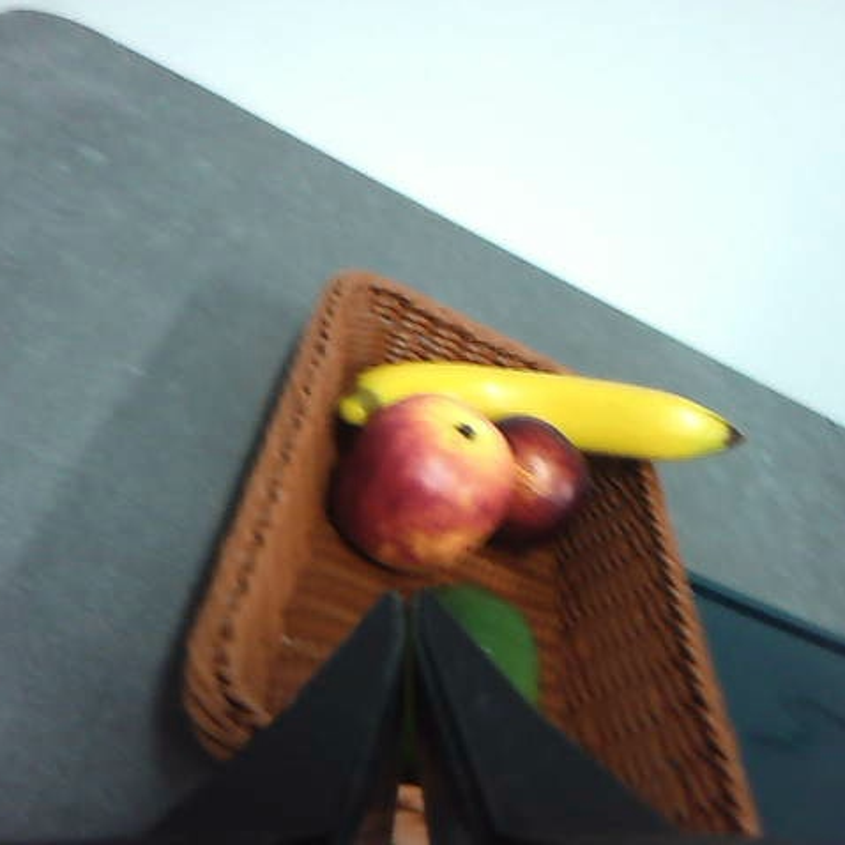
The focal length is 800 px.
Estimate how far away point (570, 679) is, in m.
0.354
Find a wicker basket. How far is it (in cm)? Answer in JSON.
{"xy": [257, 582], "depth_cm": 24.6}
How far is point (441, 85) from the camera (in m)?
0.659
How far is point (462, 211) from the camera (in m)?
0.723
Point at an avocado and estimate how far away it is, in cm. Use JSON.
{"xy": [501, 639], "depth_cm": 26.6}
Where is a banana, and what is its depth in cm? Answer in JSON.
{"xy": [555, 409], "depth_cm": 40.2}
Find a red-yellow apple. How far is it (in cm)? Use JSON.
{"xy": [423, 479], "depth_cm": 30.9}
